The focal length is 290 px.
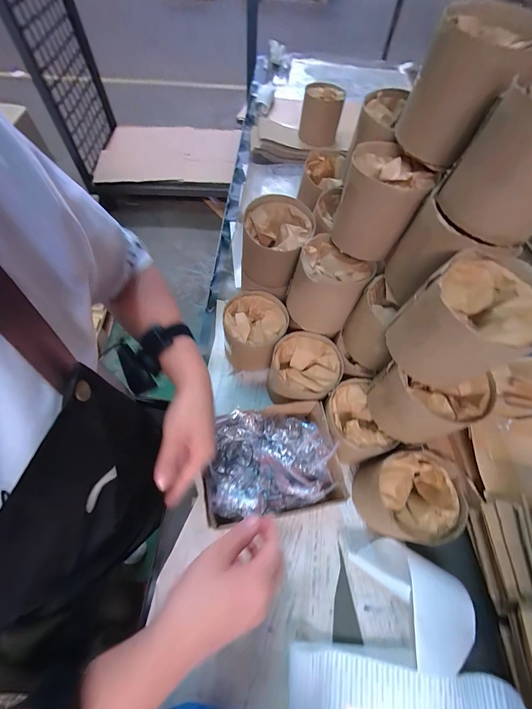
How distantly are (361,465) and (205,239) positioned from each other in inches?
64.17

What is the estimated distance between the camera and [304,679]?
358 millimetres

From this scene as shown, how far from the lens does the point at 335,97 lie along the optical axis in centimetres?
80.9

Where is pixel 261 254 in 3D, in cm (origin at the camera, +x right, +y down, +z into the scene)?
(-0.9, -16.9, 49.4)

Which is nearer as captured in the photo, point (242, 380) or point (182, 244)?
point (242, 380)

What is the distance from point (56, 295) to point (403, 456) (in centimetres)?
45.7

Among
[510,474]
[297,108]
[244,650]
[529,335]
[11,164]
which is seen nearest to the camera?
[11,164]

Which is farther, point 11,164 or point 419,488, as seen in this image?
point 419,488

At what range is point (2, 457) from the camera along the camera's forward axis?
0.499ft

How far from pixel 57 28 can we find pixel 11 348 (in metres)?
2.56

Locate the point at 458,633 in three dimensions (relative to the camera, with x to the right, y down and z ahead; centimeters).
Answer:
(25.5, 37.1, 38.3)

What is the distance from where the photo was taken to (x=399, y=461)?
42.5cm

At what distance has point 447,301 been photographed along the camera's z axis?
0.966 ft

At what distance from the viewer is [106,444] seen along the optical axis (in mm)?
236

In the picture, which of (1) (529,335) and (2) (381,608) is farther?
(2) (381,608)

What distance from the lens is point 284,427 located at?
46.1cm

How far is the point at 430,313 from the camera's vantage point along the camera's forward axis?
31.1 centimetres

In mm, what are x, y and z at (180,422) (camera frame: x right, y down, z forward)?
(-102, 81, 333)

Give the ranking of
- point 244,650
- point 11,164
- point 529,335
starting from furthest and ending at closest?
point 244,650
point 529,335
point 11,164

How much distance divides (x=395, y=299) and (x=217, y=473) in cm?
37.0

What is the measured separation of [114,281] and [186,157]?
72.45 inches

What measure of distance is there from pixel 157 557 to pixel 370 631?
325 mm

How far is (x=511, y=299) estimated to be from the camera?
32.2cm
